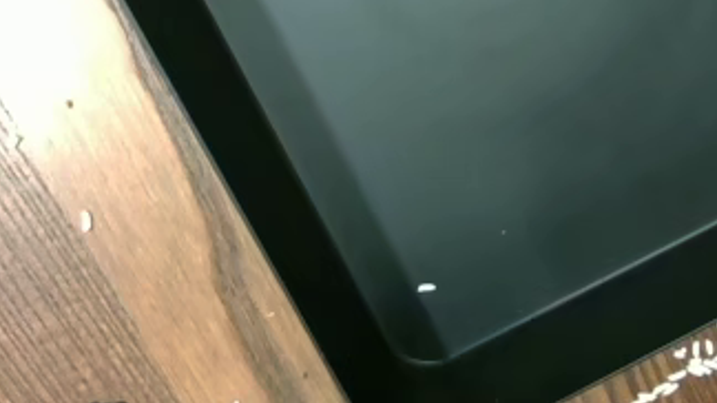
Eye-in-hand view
Query: Need depth of the spot at (658, 293) from the camera.
(1) 4.7 cm (2) 10.0 cm (3) 21.2 cm (4) 2.2 cm
Result: 3
Query: What distance is the spot at (116, 381) from the camera at?
(1) 16.7 cm (2) 24.7 cm (3) 36.5 cm (4) 11.3 cm
Result: 2
Query: Estimate the camera's range to the spot at (505, 189).
(1) 5.1 cm (2) 47.5 cm (3) 22.5 cm (4) 10.7 cm
Result: 3
Query: Depth reading at the spot at (352, 189)?
(1) 22.8 cm (2) 11.1 cm (3) 5.4 cm (4) 46.7 cm
Result: 1
